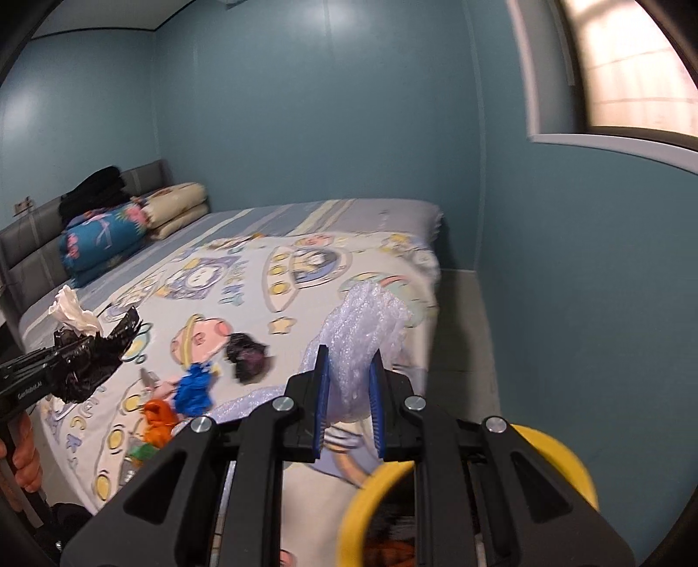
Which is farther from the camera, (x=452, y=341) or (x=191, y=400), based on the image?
(x=452, y=341)

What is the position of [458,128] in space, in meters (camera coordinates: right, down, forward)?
(0.617, -0.880, 1.243)

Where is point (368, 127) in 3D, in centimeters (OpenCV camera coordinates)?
(11.4, -92.5, 139.8)

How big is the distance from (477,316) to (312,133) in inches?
57.13

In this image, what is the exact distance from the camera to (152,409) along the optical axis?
29.3cm

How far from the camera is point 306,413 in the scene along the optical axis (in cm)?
7.6

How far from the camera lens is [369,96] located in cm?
129.9

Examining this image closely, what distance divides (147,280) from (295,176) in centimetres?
120.1

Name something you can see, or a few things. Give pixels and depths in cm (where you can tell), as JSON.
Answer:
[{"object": "blue scrap", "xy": [194, 388], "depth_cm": 34.2}, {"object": "dark scrap", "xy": [247, 355], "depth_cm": 37.9}, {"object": "orange scrap", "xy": [158, 421], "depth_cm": 28.3}, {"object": "grey headboard", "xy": [26, 253]}, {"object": "yellow-rimmed trash bin", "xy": [563, 450]}, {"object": "bed", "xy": [305, 244]}]

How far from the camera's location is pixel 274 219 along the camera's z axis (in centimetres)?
143.7

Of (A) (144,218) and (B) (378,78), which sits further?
(A) (144,218)

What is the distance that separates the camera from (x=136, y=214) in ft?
4.151

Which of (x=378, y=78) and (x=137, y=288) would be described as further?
(x=378, y=78)

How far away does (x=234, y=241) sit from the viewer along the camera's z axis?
108.8 cm

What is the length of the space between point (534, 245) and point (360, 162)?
1.186 m

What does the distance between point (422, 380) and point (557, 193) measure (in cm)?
51.8

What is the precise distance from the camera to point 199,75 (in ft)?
4.683

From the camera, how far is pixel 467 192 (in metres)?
1.413
